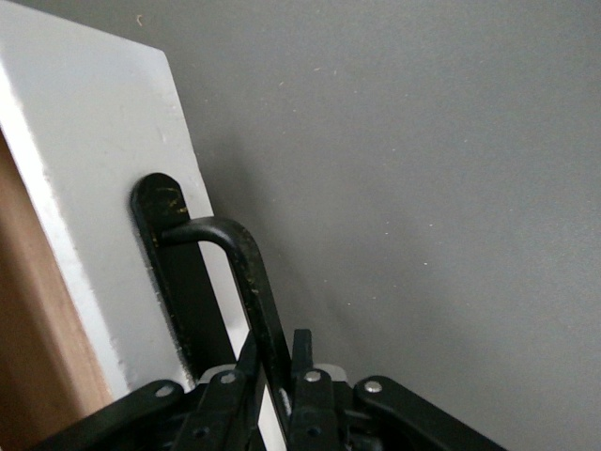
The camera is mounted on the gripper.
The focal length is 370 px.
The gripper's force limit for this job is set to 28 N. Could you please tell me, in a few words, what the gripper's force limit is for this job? 28 N
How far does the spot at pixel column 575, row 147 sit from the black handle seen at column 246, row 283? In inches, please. 9.9 inches.
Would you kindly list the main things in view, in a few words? Black handle, white panel, wooden surface, grey surface, gripper
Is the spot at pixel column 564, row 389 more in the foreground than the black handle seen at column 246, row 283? No.
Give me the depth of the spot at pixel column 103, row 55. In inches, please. 5.4 inches.
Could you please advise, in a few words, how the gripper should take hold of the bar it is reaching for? Close around it firmly, then move slowly
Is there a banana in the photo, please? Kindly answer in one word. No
